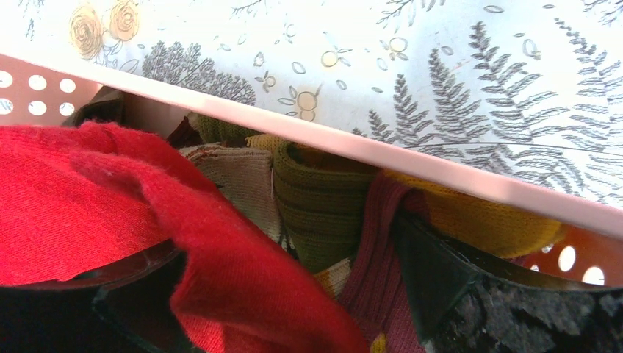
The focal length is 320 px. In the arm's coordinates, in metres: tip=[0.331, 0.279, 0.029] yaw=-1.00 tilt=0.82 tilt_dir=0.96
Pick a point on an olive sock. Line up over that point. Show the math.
Olive sock: pixel (323, 206)
Going straight down, the gripper lands at: (312, 219)
Offset right in the image ≈ 0.008 m
Offset up in the image ≈ 0.008 m
Image right, in the arm's axes = (cos(yaw), sin(yaw)) = (cos(-1.00), sin(-1.00)) = (0.540, -0.841)
Image up, in the arm's axes = (-sin(yaw), cos(yaw)) = (0.841, 0.540)
Move = offset right × image right + offset up × image up = 0.008 × (0.540, -0.841) + 0.008 × (0.841, 0.540) = (0.011, -0.002) m
New position = tip + move = (0.331, 0.279) + (0.011, -0.002) = (0.342, 0.277) m
Length of the move = √(0.011² + (-0.002)²) = 0.011 m
Lined up already (within 0.02 m)? 0.011 < 0.02, so yes
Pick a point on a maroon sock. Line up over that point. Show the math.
Maroon sock: pixel (383, 272)
Going straight down, the gripper lands at: (312, 219)
Offset right in the image ≈ 0.034 m
Offset up in the image ≈ -0.021 m
Image right, in the arm's axes = (cos(yaw), sin(yaw)) = (cos(-1.00), sin(-1.00)) = (0.540, -0.841)
Image up, in the arm's axes = (-sin(yaw), cos(yaw)) = (0.841, 0.540)
Move = offset right × image right + offset up × image up = 0.034 × (0.540, -0.841) + (-0.021) × (0.841, 0.540) = (0.001, -0.040) m
New position = tip + move = (0.331, 0.279) + (0.001, -0.040) = (0.332, 0.239) m
Length of the move = √(0.001² + (-0.040)²) = 0.040 m
Lined up already (within 0.02 m)? 0.040 ≥ 0.02, so no
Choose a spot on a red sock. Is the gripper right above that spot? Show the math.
Red sock: pixel (88, 191)
Going straight down, the gripper lands at: (312, 219)
Offset right in the image ≈ -0.073 m
Offset up in the image ≈ 0.017 m
Image right, in the arm's axes = (cos(yaw), sin(yaw)) = (cos(-1.00), sin(-1.00)) = (0.540, -0.841)
Image up, in the arm's axes = (-sin(yaw), cos(yaw)) = (0.841, 0.540)
Move = offset right × image right + offset up × image up = -0.073 × (0.540, -0.841) + 0.017 × (0.841, 0.540) = (-0.025, 0.071) m
New position = tip + move = (0.331, 0.279) + (-0.025, 0.071) = (0.306, 0.350) m
Length of the move = √((-0.025)² + 0.071²) = 0.075 m
Lined up (within 0.02 m)? 0.075 ≥ 0.02, so no
